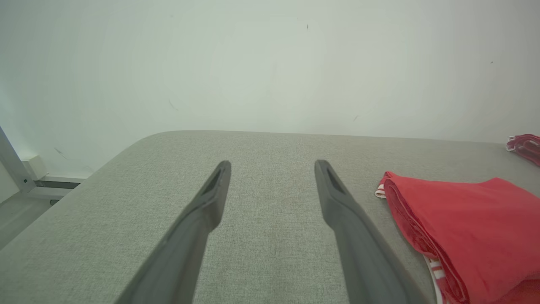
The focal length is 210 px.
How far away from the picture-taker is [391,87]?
0.622 metres

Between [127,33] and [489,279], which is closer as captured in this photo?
[489,279]

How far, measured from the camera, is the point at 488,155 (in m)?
0.435

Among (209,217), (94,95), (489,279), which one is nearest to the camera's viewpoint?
(209,217)

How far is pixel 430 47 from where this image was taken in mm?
568

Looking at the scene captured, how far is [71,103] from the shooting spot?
2.124ft

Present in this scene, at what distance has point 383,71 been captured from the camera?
60.1 cm

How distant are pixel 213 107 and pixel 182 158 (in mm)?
317

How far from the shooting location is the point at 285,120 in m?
0.674

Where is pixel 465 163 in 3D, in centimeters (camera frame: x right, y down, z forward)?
(38.6, 0.4, 39.3)

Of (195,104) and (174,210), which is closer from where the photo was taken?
(174,210)

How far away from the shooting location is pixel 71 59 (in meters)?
0.585

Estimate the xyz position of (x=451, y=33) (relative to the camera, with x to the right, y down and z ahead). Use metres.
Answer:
(0.507, -0.360, 0.549)

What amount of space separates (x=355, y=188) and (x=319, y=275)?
148 millimetres

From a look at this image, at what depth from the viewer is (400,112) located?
0.658 meters

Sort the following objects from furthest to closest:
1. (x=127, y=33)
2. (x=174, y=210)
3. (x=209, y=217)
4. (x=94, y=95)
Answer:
1. (x=94, y=95)
2. (x=127, y=33)
3. (x=174, y=210)
4. (x=209, y=217)

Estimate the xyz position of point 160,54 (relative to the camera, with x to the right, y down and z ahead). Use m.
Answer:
(-0.321, -0.310, 0.582)

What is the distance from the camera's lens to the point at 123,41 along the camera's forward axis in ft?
1.853

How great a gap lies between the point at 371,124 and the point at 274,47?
0.394 m

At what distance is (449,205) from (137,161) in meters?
0.490

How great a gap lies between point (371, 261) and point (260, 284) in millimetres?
167

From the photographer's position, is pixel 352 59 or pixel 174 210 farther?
pixel 352 59

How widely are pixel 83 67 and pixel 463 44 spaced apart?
1.133 m
